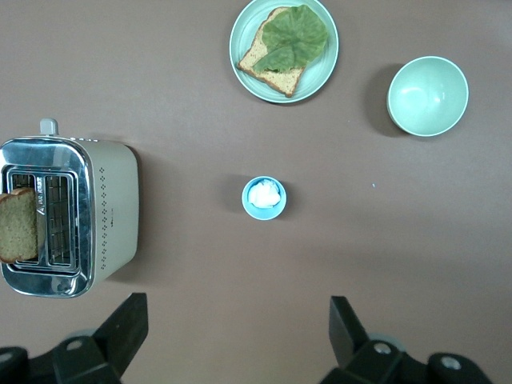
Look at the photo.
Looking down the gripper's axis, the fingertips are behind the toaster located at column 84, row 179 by 30 cm.
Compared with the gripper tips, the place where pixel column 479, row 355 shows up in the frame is lower.
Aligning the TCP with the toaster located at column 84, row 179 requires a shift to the left.
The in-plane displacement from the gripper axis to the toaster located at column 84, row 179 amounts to 25 cm to the left and 6 cm up.
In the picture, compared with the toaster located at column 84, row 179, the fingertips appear lower.
